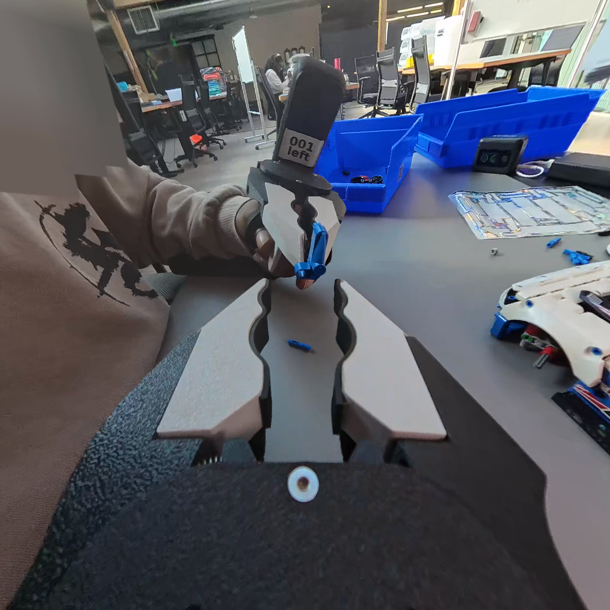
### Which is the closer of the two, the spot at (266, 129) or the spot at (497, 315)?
The spot at (497, 315) is the nearer one.

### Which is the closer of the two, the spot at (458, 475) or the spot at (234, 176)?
The spot at (458, 475) is the nearer one.

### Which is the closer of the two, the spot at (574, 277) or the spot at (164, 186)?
The spot at (574, 277) is the nearer one.

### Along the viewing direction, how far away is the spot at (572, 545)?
Approximately 5.1 inches.

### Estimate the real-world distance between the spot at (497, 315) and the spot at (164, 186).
It's about 16.6 inches.

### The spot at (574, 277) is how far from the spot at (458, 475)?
I get 9.9 inches.

